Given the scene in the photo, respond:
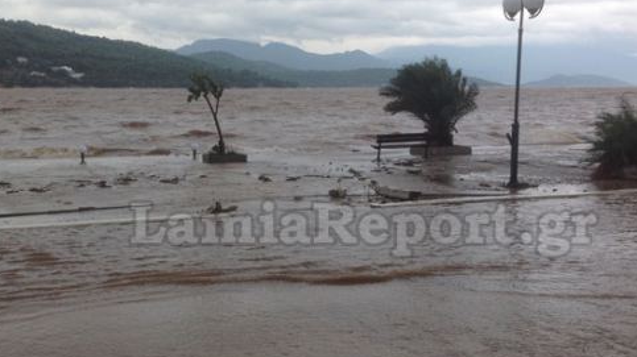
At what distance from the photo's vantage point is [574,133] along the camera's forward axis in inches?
1794

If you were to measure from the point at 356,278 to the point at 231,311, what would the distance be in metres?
1.80

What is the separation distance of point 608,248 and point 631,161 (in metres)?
9.34

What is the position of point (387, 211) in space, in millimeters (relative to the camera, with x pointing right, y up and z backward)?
(1090, -524, -13466)

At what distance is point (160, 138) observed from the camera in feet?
148

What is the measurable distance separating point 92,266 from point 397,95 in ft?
67.1

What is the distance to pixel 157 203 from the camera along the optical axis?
15796 millimetres

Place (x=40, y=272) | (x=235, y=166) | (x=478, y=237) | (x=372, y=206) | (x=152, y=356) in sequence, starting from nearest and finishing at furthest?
(x=152, y=356), (x=40, y=272), (x=478, y=237), (x=372, y=206), (x=235, y=166)

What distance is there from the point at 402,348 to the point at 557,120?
5717 cm

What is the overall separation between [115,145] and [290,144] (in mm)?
8437

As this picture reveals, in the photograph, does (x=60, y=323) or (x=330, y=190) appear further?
(x=330, y=190)

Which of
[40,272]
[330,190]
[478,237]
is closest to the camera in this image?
[40,272]

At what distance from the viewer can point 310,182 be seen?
1961 centimetres

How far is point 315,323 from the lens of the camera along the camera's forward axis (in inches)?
278

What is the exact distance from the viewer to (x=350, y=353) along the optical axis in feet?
20.3

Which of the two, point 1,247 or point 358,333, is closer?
point 358,333

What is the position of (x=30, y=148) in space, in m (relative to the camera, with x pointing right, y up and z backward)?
(-13.02, 1.37, -38.59)

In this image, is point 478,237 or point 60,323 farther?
point 478,237

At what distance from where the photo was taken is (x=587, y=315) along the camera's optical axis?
23.5ft

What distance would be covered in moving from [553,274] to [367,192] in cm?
783

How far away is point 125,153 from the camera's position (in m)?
34.8

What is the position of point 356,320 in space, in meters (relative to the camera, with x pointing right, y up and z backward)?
(0.32, -1.20, -7.14)

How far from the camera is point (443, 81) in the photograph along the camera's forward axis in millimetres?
28098
